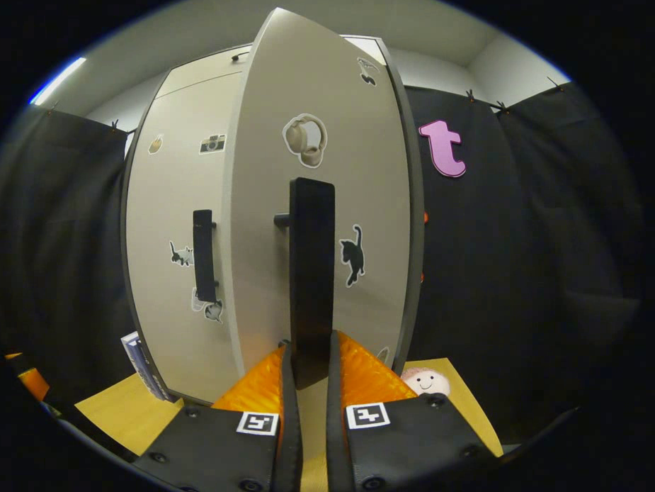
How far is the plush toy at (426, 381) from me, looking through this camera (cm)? 25.3cm
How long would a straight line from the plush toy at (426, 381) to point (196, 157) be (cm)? 41.4cm
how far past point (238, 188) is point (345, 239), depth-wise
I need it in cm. 4.7cm
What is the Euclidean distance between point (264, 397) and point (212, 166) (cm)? 17.6cm
